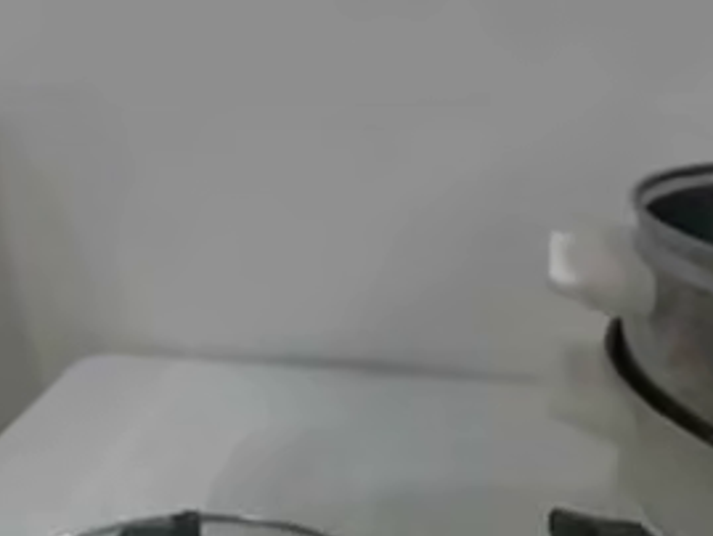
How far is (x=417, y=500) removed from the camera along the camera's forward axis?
0.558 metres

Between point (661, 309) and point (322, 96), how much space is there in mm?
408

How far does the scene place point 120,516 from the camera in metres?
0.530

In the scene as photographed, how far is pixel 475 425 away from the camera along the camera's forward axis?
0.659m

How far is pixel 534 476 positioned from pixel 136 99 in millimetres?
432

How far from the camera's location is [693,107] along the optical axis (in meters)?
0.661

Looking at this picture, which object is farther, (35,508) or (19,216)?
(19,216)

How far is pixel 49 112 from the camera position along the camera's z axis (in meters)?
0.734

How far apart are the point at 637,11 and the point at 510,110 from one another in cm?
11.2

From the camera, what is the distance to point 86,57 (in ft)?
2.349

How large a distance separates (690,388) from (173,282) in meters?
0.516

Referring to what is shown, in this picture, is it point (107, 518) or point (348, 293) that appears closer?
point (107, 518)

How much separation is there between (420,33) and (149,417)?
35.6cm

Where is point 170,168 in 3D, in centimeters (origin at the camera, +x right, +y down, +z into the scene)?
(-15.6, -8.2, 73.2)

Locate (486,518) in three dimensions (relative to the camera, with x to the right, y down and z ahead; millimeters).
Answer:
(81, 158, 541)

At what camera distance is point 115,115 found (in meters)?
0.727

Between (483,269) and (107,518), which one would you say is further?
(483,269)

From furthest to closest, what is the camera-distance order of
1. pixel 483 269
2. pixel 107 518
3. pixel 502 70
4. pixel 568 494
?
pixel 483 269, pixel 502 70, pixel 568 494, pixel 107 518

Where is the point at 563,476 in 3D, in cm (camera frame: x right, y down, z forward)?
(14.0, 14.2, 58.9)

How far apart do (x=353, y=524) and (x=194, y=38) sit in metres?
0.400

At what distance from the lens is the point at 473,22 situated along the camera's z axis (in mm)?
667

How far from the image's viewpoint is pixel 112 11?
0.703m

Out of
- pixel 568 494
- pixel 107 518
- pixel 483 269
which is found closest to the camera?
pixel 107 518
